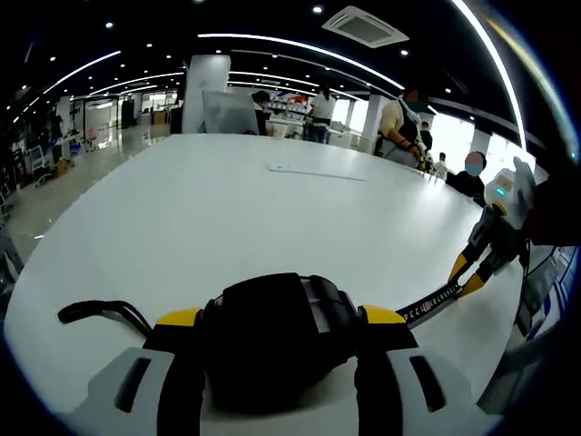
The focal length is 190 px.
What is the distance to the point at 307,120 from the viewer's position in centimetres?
278.3

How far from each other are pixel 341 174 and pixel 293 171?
0.161 meters

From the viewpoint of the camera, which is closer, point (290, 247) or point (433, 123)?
point (290, 247)

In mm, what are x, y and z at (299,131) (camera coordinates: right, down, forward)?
(220, -1579, 3124)

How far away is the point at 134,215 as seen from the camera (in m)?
0.228

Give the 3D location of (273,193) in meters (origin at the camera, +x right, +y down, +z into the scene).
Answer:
(-0.024, -0.051, 0.357)

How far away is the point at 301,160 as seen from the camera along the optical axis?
0.613m

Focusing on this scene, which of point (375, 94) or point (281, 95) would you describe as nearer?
point (375, 94)

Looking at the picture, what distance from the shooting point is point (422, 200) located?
1.793ft

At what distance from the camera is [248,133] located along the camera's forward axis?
1.206 metres

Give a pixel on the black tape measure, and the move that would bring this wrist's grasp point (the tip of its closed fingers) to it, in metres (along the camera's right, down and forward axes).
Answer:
(271, 351), offset (-0.010, -0.004, -0.048)

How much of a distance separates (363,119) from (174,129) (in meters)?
5.581

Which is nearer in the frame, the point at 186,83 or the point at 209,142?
the point at 209,142

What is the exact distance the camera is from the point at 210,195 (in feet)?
1.023

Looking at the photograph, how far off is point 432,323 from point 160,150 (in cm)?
82.3

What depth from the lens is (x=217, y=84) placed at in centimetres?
375.7

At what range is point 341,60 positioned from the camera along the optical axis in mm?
3387

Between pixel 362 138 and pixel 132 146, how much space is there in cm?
595.1
